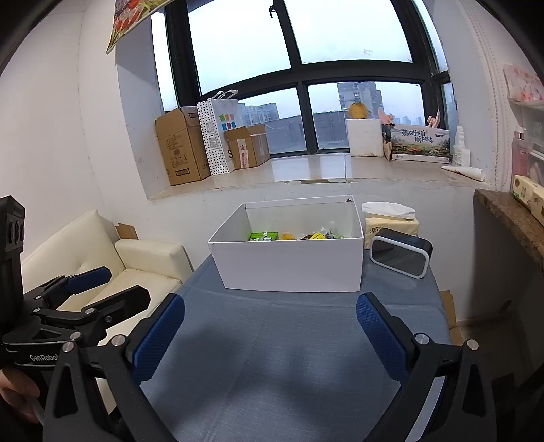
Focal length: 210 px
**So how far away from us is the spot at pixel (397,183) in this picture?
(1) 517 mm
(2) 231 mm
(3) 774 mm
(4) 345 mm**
1

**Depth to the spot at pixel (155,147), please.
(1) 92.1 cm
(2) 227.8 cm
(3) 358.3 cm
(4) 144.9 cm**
1

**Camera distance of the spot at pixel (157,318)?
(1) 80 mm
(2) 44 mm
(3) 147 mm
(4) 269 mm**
1

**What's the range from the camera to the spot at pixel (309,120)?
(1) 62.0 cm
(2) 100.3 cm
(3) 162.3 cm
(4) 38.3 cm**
2

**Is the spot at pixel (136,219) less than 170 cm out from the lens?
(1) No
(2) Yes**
2

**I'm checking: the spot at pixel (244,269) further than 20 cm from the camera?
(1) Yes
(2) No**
1

